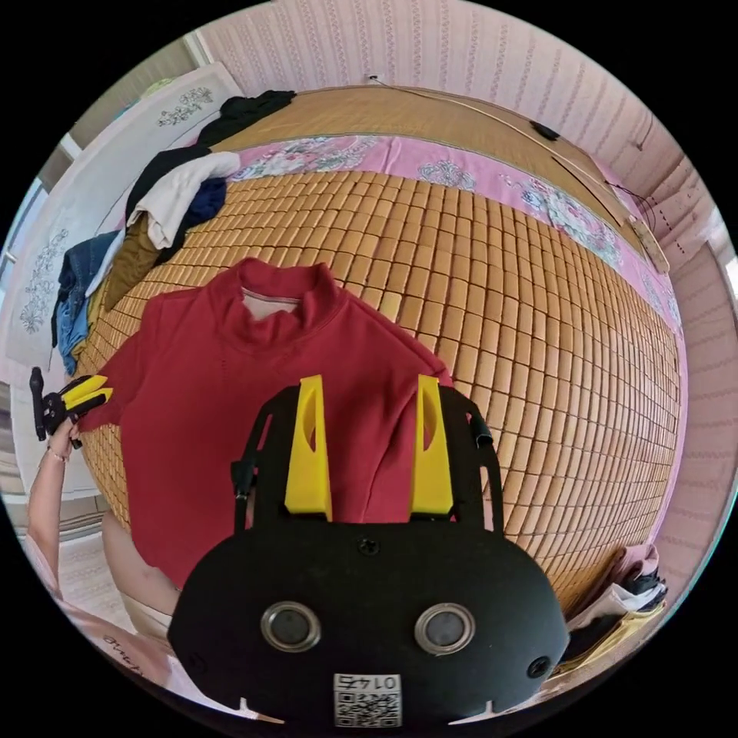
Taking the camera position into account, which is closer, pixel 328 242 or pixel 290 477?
pixel 290 477

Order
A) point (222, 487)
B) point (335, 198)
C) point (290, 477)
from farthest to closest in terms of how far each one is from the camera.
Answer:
1. point (335, 198)
2. point (222, 487)
3. point (290, 477)

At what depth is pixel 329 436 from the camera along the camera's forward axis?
0.198 m

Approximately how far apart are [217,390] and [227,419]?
1.43 inches

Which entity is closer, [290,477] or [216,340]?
[290,477]

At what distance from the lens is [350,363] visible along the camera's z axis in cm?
20.8

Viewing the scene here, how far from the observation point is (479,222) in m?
0.241

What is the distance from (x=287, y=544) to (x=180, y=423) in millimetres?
284

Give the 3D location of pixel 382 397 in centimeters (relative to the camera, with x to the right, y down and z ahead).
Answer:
(1.1, 2.0, 19.9)

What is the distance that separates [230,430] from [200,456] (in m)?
0.063

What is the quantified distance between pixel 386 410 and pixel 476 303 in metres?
0.159

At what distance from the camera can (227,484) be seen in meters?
0.199

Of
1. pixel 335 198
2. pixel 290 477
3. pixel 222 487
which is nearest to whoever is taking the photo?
pixel 290 477

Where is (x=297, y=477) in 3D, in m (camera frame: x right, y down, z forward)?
(-0.024, 0.034, 0.065)

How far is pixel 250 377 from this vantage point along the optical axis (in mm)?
217

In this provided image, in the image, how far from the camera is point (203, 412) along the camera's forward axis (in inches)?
8.45

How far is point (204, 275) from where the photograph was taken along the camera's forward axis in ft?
0.848

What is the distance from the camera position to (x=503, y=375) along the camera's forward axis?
0.208m

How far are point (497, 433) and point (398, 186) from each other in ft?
1.221

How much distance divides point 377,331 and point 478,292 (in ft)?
0.433

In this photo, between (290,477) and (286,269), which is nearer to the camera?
(290,477)

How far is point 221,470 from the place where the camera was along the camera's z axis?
202 mm

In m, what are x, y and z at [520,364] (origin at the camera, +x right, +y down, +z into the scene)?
(0.169, -0.013, 0.209)
